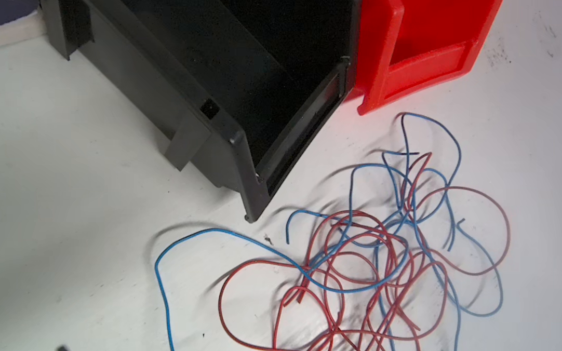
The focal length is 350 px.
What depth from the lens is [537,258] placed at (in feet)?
1.15

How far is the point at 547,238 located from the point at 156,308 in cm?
35.8

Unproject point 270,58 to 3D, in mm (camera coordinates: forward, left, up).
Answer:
(257, 10, 79)

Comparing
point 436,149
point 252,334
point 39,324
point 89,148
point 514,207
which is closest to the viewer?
point 39,324

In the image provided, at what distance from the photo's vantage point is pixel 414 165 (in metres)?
0.30

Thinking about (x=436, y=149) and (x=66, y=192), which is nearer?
(x=66, y=192)

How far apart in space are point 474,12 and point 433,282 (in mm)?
192

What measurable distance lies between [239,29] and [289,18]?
41 millimetres

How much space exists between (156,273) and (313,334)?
0.11m

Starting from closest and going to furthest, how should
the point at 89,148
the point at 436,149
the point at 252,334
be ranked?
the point at 89,148
the point at 252,334
the point at 436,149

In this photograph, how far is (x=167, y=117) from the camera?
0.613 ft

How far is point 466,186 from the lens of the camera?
32.8cm

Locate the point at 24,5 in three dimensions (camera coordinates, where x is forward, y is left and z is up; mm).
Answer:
(174, 141, 87)

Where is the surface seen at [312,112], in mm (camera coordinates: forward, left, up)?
(215, -17, 35)

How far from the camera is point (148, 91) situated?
17.8 cm

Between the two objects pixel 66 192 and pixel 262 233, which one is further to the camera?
pixel 262 233

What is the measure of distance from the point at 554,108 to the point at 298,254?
34.5cm

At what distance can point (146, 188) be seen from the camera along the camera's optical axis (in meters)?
0.20

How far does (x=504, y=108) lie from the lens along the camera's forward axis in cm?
37.6

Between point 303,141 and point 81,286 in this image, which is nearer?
point 81,286

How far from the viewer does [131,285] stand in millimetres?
184

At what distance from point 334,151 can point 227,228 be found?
0.332ft

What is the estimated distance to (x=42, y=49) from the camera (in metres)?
0.19
